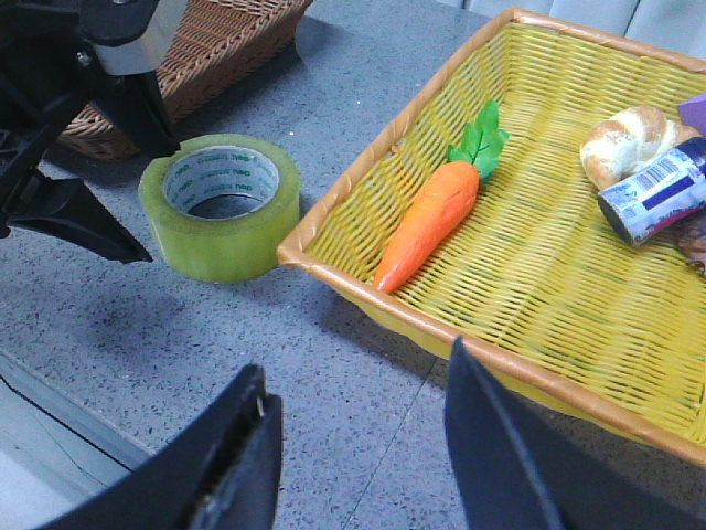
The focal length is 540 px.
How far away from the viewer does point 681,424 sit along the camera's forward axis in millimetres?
316

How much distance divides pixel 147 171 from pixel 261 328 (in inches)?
5.55

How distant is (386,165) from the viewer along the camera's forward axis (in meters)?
0.396

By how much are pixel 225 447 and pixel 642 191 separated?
1.269 ft

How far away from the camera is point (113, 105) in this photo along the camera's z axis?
0.314 m

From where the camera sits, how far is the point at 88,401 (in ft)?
1.057

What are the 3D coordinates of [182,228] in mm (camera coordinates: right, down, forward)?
(-109, -16, 355)

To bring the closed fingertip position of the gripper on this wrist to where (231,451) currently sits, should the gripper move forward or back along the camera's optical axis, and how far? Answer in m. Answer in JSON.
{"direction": "back", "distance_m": 0.035}

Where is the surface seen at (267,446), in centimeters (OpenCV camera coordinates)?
(-1.5, 3.6, 10.1)

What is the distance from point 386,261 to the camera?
1.189 feet

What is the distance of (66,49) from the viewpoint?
251 mm

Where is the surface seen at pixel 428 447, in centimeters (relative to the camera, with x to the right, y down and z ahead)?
(4.5, 11.2, 31.3)

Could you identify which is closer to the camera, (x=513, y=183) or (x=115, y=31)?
(x=115, y=31)

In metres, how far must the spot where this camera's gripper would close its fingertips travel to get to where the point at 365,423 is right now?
0.215

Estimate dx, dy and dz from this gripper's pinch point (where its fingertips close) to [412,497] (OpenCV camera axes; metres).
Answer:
(0.031, 0.100, 0.177)

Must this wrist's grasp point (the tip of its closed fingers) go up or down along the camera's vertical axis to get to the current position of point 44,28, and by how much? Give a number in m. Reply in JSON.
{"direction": "up", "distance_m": 0.129}

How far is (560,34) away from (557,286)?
0.865ft

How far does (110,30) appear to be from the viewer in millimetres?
244

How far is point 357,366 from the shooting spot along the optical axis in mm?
346

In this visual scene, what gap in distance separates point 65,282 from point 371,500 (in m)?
0.253

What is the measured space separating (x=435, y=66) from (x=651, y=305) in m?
0.348

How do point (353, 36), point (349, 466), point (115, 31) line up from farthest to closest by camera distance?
point (353, 36) > point (349, 466) > point (115, 31)

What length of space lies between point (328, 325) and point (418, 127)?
0.584 ft

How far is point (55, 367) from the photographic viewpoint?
1.103ft

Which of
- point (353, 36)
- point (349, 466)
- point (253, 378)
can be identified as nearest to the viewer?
point (253, 378)

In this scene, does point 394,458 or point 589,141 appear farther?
point 589,141

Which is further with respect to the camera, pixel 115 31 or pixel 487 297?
pixel 487 297
